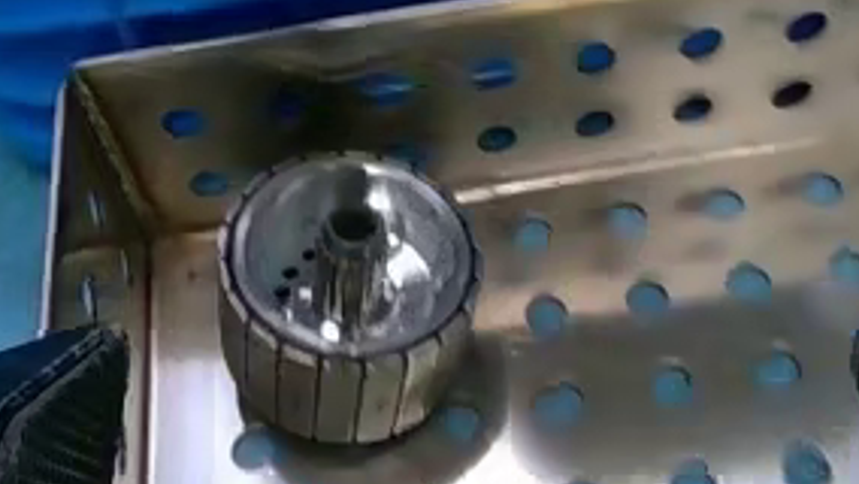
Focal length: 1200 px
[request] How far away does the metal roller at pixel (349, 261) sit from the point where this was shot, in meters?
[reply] approx. 0.15 m
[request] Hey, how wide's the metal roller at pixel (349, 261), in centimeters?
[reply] approx. 3 cm
